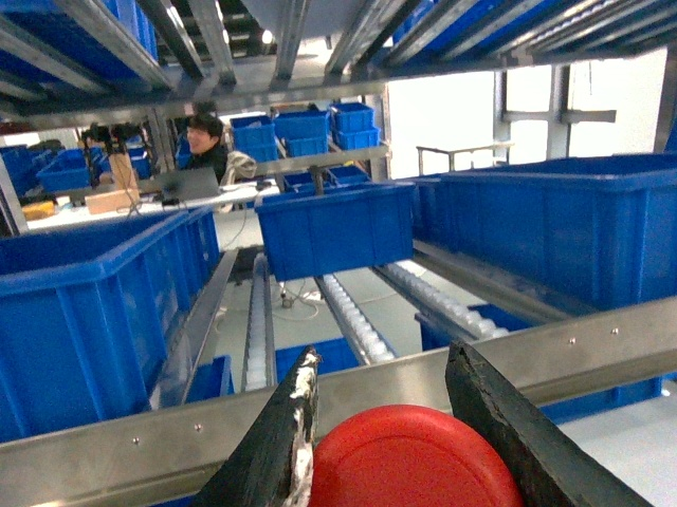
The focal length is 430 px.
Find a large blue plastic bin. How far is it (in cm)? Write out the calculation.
Position in the image: (351, 227)
Endpoints: (264, 240), (410, 219)
Span in the image = √((410 − 264)² + (240 − 219)²) = 148 px
Real span ≈ 32.5 cm
Depth = focal length × real span / span in the image = 430 × 32.5 / 148 = 94.4 cm
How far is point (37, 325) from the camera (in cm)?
36.7
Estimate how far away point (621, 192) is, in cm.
49.9
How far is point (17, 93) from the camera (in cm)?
94.3
